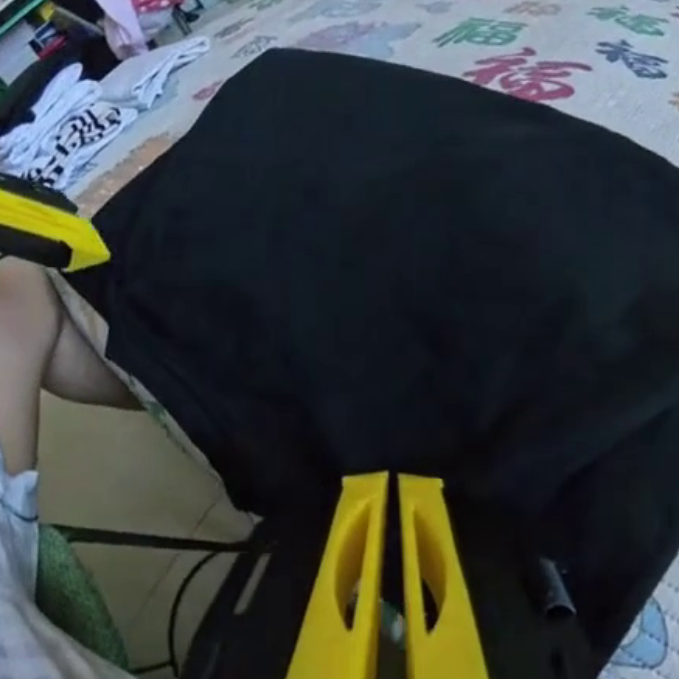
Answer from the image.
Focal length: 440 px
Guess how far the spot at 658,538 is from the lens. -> 15.7 cm.
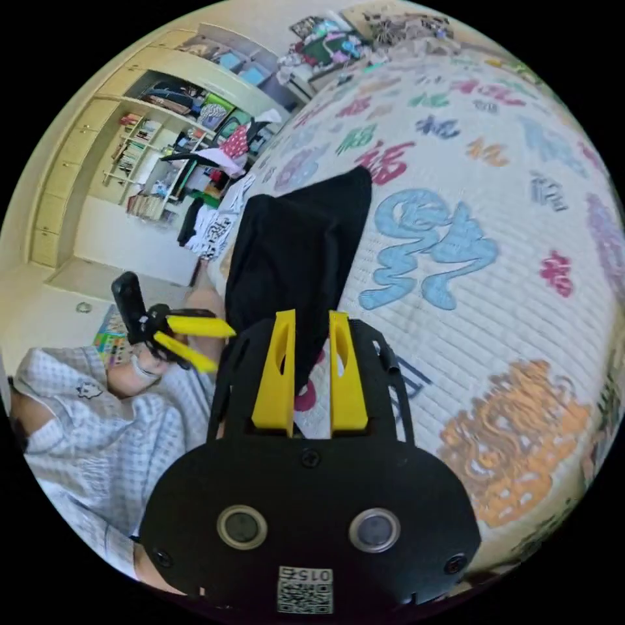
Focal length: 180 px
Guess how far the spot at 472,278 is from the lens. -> 14.2 cm.
